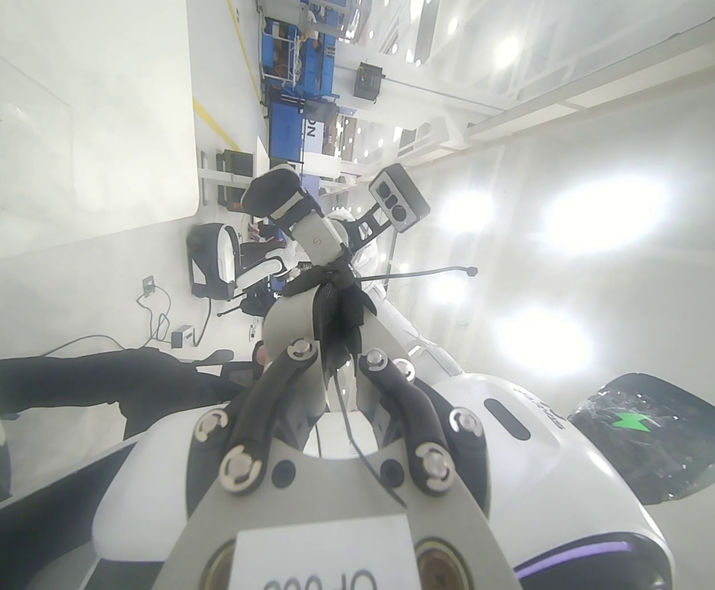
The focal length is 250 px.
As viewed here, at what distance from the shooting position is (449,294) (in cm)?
556.2

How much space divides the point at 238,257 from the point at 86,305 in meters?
1.401

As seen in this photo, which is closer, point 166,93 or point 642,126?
point 166,93

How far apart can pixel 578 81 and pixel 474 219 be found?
2266 millimetres

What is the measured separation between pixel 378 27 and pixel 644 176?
5019mm

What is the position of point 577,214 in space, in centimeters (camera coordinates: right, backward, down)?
(322.1, -387.7, -117.9)

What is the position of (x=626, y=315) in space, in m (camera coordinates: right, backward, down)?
(3.433, -3.420, 0.261)

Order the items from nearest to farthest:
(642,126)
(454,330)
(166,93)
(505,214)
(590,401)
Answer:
(166,93)
(590,401)
(642,126)
(505,214)
(454,330)

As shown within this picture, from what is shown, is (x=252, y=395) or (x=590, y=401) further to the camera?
(x=590, y=401)

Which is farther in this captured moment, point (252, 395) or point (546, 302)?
point (546, 302)

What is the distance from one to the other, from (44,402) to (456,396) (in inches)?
41.09

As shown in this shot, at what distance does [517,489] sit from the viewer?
0.950 feet

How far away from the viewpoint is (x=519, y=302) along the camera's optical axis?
4.515m

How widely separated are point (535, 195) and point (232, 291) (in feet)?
16.055

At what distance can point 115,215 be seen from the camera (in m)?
0.294

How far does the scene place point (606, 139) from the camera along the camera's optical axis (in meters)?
3.653

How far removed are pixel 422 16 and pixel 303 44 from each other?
7.645 ft

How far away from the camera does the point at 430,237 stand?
6.049 m

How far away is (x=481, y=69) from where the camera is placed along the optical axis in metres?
5.002

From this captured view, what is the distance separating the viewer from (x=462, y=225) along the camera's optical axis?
17.944 ft

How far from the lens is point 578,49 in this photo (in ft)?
12.607

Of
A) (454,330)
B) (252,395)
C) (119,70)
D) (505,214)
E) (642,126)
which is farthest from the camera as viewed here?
(454,330)

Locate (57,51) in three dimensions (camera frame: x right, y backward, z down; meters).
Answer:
(-0.270, -0.211, -0.219)
